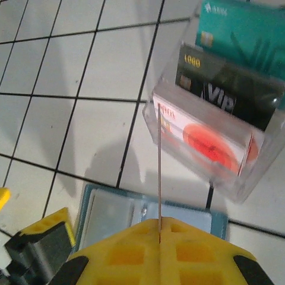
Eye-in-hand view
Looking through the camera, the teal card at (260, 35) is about 15cm away.
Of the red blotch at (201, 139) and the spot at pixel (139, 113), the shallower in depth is the red blotch at (201, 139).
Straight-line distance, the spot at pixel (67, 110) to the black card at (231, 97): 23cm.
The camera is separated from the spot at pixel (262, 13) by 15cm.
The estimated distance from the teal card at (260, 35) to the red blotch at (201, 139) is 8cm.
